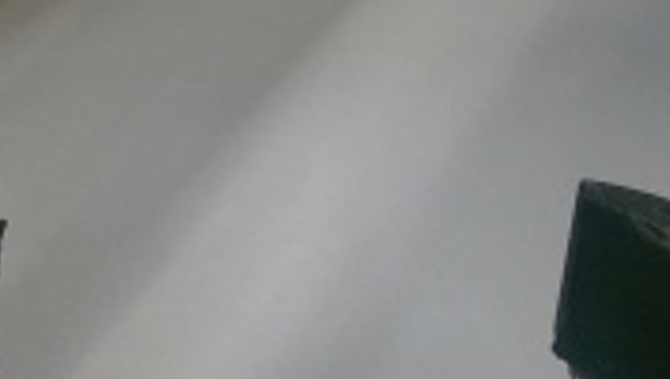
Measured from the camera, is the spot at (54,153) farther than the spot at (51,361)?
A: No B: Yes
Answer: B
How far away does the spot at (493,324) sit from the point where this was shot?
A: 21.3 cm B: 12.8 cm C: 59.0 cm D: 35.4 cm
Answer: A
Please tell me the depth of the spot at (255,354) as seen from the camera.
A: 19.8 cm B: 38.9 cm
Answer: A
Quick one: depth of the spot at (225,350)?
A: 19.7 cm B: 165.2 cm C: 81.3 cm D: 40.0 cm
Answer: A
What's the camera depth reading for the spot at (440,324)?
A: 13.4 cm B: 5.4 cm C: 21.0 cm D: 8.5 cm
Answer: C
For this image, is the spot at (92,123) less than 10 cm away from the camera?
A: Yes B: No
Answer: B
